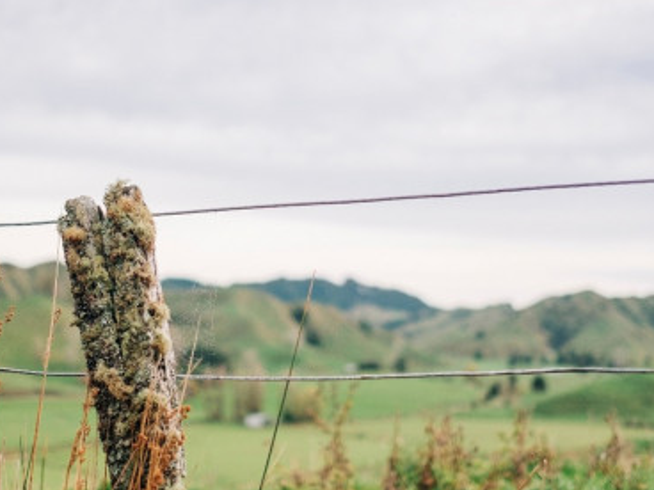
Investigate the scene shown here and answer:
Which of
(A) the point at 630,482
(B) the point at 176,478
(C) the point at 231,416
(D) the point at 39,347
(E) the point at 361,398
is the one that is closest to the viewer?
(B) the point at 176,478

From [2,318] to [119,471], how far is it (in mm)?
534

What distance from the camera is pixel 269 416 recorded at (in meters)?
9.44

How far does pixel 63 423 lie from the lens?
291 cm

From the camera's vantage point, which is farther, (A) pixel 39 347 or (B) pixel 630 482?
(B) pixel 630 482

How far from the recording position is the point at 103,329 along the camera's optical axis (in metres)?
2.23

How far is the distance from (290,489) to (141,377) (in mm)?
2830

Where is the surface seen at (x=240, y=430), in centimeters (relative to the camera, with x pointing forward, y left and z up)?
(839, 90, -194)

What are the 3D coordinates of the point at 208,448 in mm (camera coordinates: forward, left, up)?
(2517, 372, -639)

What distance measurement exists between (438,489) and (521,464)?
59cm

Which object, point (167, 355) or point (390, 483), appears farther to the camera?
point (390, 483)

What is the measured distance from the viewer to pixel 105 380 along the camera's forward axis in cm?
220

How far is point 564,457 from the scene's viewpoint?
611cm

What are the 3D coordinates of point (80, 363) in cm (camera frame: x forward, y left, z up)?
(241, 75, -36)

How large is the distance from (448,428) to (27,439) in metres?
3.37

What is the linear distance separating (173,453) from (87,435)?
0.75 feet

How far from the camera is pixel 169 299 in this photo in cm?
238

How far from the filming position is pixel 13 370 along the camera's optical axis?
268 centimetres

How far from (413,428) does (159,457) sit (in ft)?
13.5

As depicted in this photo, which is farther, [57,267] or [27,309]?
[27,309]

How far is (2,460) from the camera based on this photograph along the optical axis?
2.12 metres

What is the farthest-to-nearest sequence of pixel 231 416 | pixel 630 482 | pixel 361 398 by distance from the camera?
pixel 231 416
pixel 361 398
pixel 630 482

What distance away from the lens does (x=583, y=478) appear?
5.43m
